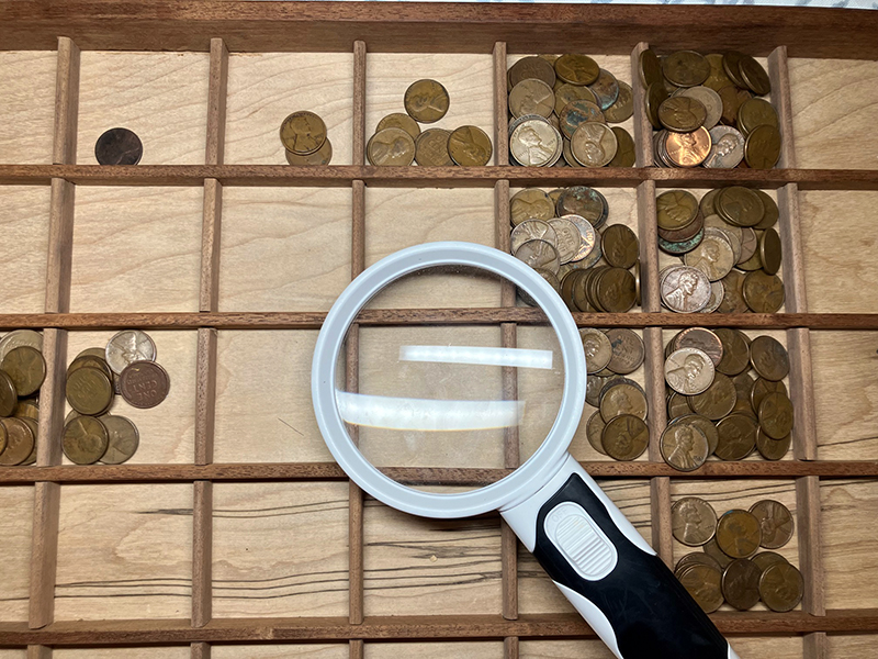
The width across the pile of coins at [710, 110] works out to 56 mm.
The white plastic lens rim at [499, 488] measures 103 mm across.
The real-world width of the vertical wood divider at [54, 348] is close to 7 mm.
